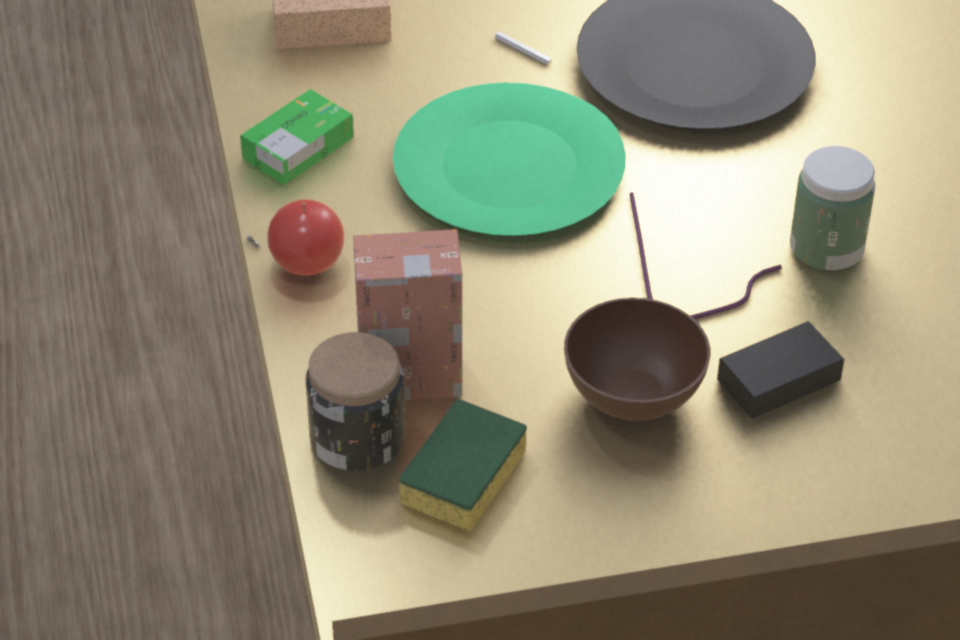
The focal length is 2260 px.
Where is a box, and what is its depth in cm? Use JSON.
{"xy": [297, 136], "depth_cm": 237.8}
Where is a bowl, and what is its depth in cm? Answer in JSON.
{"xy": [636, 357], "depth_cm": 218.7}
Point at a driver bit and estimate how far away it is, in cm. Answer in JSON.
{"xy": [523, 48], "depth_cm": 252.8}
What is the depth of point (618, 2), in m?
2.571
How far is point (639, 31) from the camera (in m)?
2.555
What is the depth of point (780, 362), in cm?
215.1
